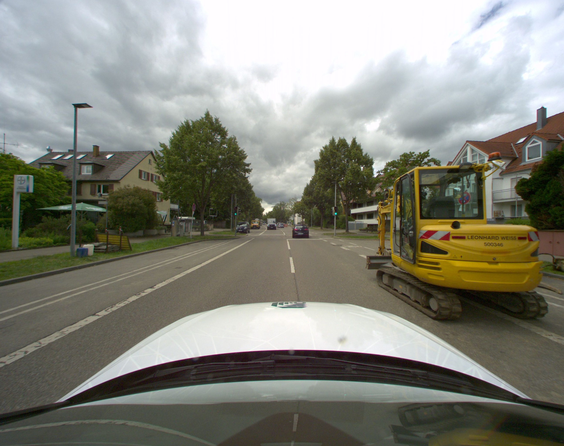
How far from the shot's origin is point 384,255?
5.77 m

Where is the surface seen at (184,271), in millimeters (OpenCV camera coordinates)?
(-3302, 1589, 6843)

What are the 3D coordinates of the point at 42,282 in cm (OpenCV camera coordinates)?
(-638, 159, 554)

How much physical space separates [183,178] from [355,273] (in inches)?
608

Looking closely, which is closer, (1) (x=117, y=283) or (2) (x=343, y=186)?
(1) (x=117, y=283)

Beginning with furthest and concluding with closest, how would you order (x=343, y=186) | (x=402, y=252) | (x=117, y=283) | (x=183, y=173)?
(x=343, y=186) > (x=183, y=173) > (x=117, y=283) > (x=402, y=252)

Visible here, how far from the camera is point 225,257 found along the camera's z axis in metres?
9.53

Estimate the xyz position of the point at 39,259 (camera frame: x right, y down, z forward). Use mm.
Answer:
(-9056, 1382, 7741)

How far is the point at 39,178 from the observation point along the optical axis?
68.7 feet

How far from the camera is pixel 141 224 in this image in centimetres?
1827

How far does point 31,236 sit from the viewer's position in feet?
38.4

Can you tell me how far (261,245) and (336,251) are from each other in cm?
553

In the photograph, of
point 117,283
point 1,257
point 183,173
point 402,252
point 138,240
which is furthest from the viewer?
point 183,173

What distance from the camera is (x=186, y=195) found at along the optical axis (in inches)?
732

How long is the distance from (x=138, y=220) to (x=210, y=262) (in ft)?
43.6

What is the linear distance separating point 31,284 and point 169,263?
3.40 meters

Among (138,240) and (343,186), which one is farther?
(343,186)

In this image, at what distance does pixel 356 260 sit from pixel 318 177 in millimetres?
18560

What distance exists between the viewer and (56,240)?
1162 centimetres

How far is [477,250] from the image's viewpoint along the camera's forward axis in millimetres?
3088

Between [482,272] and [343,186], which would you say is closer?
[482,272]

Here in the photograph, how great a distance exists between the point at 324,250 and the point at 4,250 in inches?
582

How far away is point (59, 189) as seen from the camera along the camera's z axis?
2439 cm
